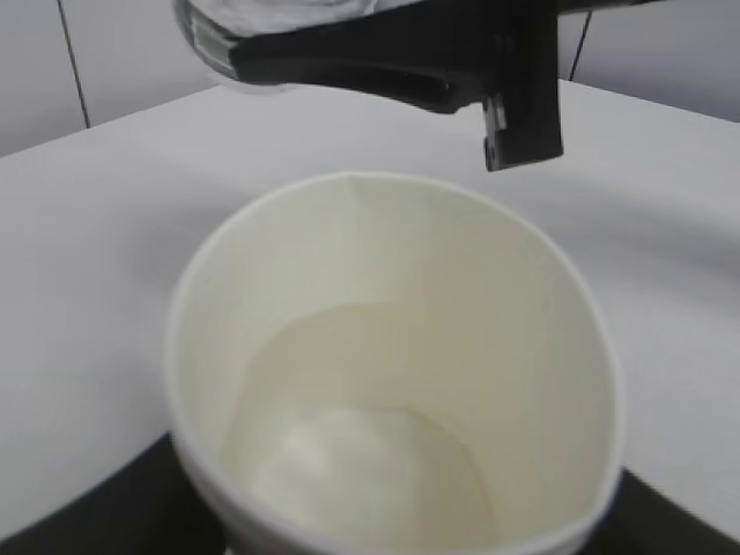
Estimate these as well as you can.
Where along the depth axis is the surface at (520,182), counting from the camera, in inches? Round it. Its depth is about 16 inches.
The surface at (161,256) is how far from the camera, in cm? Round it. About 29 centimetres.
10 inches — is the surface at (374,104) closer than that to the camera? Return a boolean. False
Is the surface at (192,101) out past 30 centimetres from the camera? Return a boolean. True
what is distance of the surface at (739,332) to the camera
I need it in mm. The camera is 276 millimetres from the surface at (739,332).
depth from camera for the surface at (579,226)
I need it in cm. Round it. Approximately 35 centimetres.
